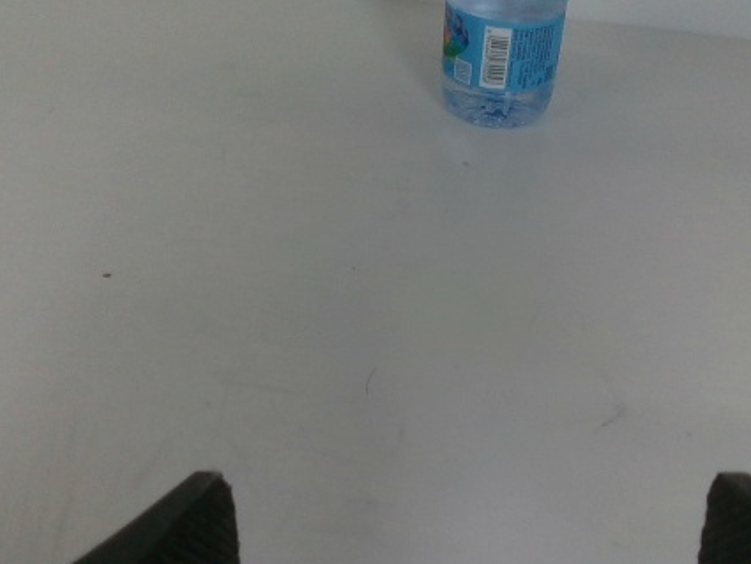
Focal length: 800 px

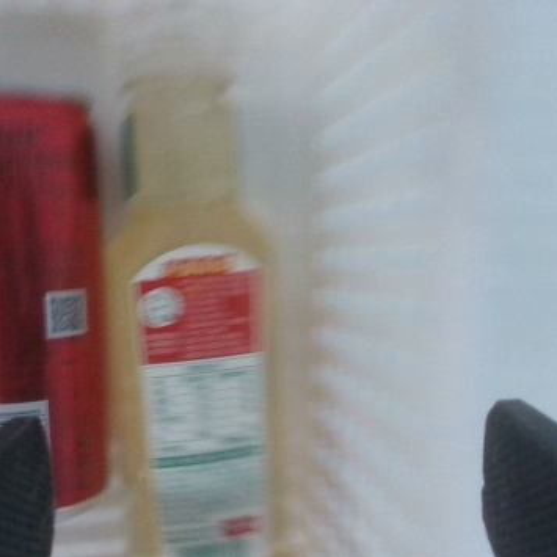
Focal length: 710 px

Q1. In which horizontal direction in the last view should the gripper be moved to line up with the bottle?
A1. Left.

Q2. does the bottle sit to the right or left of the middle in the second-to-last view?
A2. Right.

